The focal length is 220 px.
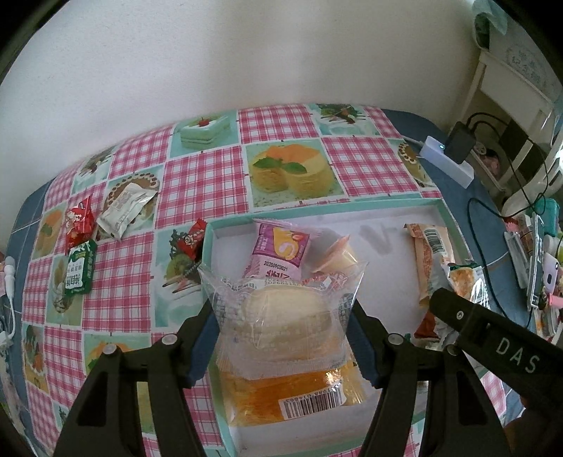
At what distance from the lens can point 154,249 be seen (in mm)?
224

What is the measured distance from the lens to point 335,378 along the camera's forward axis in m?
0.130

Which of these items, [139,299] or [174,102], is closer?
[139,299]

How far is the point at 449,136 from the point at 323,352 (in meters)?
0.392

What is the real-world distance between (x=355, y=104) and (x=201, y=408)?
550 millimetres

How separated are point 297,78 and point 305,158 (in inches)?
7.33

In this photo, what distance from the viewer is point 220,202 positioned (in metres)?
0.253

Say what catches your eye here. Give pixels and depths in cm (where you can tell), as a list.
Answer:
- clear-wrapped bun (282, 316)
- tray (352, 207): 22.2 cm

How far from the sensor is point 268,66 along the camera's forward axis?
290mm

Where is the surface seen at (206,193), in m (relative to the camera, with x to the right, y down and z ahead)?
(-0.094, -0.061, 0.260)

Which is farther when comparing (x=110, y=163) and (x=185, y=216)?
(x=110, y=163)

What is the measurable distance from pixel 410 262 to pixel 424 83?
446 mm

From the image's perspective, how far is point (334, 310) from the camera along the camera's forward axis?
96 millimetres

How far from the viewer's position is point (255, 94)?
1.097 ft

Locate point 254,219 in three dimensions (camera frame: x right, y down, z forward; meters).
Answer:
(-0.025, -0.021, 0.203)

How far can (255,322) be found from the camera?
3.75 inches

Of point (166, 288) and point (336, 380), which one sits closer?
point (336, 380)

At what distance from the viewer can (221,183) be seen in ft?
0.876
